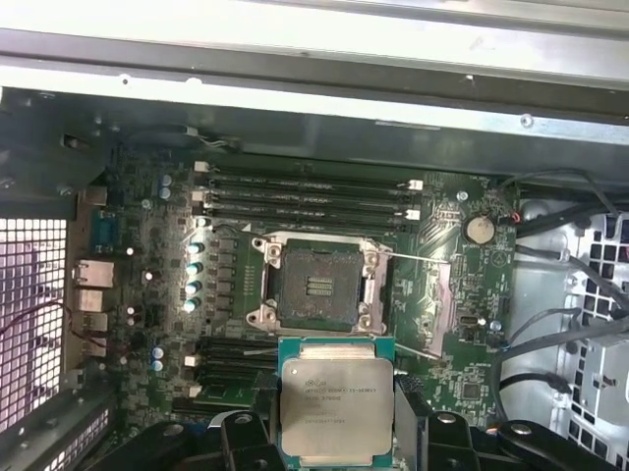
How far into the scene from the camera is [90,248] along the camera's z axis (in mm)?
269

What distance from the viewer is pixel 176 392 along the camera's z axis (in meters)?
0.289

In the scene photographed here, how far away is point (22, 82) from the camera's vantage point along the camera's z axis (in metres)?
0.130

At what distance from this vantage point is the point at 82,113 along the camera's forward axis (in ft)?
0.624

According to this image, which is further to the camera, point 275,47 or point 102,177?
point 275,47

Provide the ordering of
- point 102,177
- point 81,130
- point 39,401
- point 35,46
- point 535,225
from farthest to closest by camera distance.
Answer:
point 535,225 > point 102,177 > point 39,401 > point 81,130 > point 35,46

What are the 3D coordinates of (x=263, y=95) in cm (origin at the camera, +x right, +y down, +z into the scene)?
(-1.7, -5.0, 13.3)

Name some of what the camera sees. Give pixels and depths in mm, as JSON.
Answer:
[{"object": "flat square silvery-grey metal cpu", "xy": [334, 402], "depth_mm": 143}, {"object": "empty black square motherboard socket", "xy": [316, 287], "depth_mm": 286}]

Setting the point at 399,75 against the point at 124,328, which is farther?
the point at 124,328

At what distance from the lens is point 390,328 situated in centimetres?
29.1

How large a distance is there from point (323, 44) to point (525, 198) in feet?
0.659

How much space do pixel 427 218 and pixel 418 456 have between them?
8.04 inches

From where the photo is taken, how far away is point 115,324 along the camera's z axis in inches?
11.00

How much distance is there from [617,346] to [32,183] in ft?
1.040

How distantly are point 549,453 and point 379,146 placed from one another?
17.8 centimetres

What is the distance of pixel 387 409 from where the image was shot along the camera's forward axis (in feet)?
0.475

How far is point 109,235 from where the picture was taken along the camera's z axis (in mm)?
277

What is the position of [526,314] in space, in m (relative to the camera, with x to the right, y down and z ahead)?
(0.170, 0.059, 0.309)
